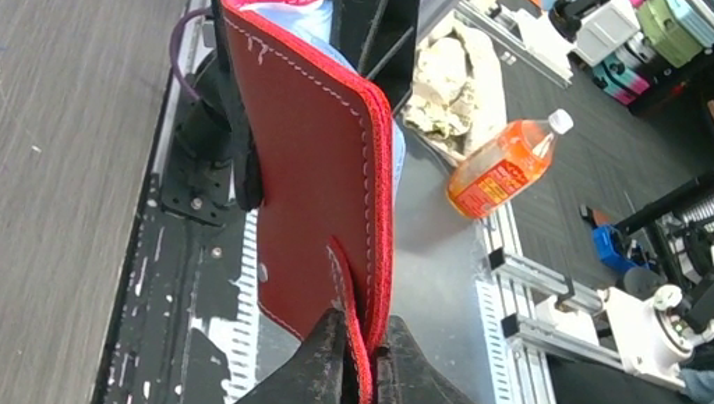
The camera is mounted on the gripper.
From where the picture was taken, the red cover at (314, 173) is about 12.6 centimetres away.
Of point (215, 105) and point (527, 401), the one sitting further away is point (527, 401).
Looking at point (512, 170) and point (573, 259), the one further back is point (573, 259).
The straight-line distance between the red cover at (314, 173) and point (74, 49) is 60.6 centimetres.
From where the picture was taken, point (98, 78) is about 63.8 centimetres away.
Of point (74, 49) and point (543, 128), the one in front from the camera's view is point (74, 49).
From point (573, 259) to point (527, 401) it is 247.4 centimetres.
